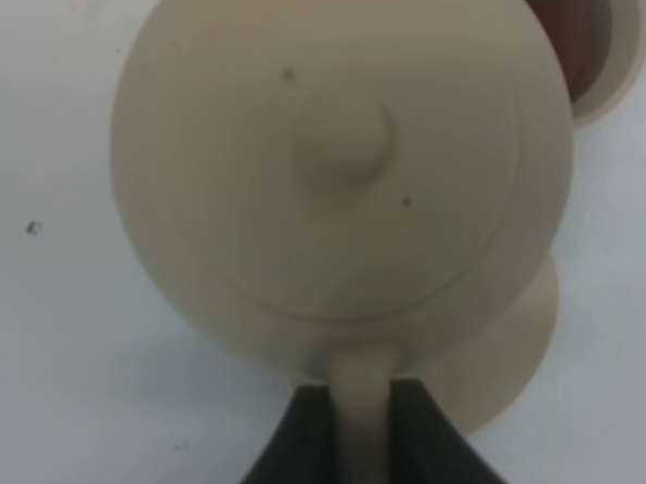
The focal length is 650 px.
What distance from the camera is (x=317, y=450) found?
0.300 ft

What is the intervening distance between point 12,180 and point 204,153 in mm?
92

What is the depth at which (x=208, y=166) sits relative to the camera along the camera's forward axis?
0.138 metres

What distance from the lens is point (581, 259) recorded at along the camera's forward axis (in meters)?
0.267

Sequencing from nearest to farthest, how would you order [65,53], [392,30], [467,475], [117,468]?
1. [467,475]
2. [392,30]
3. [65,53]
4. [117,468]

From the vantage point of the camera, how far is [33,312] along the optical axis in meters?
0.213

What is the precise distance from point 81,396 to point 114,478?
0.036 m

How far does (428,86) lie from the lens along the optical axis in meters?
0.138

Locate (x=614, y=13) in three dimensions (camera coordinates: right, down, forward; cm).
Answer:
(8.9, -7.0, 20.3)

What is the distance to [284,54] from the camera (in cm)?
13.5

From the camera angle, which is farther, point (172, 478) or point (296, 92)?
point (172, 478)

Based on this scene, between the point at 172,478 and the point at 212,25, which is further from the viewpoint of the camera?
the point at 172,478

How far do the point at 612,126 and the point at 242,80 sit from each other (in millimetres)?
174

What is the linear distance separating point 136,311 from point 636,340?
0.701 feet

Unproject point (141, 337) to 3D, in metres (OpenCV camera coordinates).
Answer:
(-0.062, 0.033, 0.226)

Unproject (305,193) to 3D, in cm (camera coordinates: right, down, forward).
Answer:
(-0.4, -1.1, 14.1)

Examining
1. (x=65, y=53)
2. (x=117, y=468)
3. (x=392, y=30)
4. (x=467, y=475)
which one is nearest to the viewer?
(x=467, y=475)

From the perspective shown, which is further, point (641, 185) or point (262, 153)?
point (641, 185)

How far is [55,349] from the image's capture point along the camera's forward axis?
0.219 m

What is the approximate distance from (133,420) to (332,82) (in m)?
0.154

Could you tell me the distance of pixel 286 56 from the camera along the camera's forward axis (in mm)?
135

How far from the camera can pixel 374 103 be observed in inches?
5.43

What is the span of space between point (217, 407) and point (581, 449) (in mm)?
171
